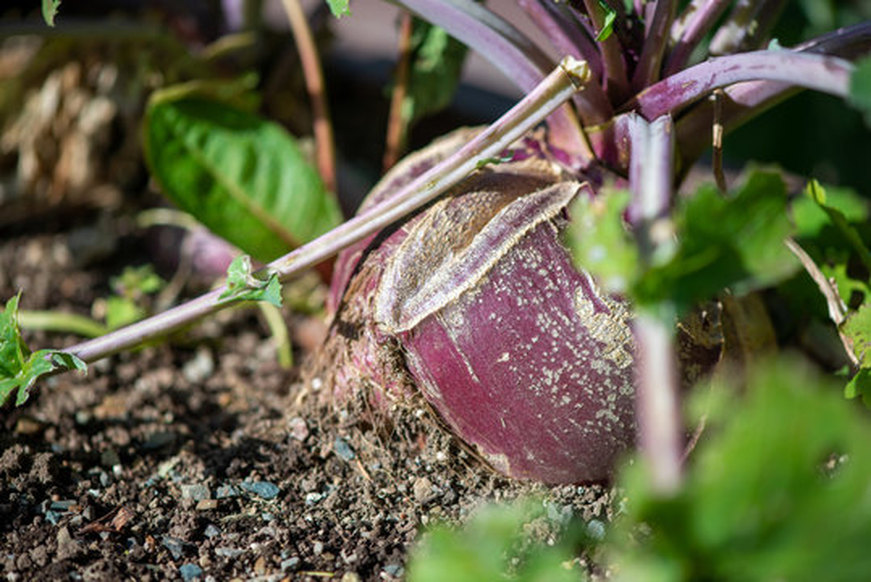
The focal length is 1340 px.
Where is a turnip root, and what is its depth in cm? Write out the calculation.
Location: (492, 322)
Edge pixels: (385, 180), (608, 474)
Apparent size = √((608 − 385)² + (474 − 180)²) = 369 px
Physical size ≈ 11.5 cm
Distance from the camera = focal length × physical size / apparent size = 1340 × 11.5 / 369 = 41.8 cm
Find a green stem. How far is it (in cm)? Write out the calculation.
Location: (372, 219)
Edge pixels: (86, 359), (585, 83)
Apparent size = √((585 − 86)² + (359 − 83)²) = 570 px
Physical size ≈ 18.0 cm
Distance from the camera = focal length × physical size / apparent size = 1340 × 18.0 / 570 = 42.3 cm
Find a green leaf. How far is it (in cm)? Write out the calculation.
Location: (236, 175)
Edge pixels: (147, 110), (322, 233)
Apparent size = √((322 − 147)² + (233 − 110)²) = 214 px
Physical size ≈ 8.3 cm
Distance from the camera = focal length × physical size / apparent size = 1340 × 8.3 / 214 = 52.0 cm
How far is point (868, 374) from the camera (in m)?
0.422
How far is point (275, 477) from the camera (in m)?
0.438
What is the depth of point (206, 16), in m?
0.614
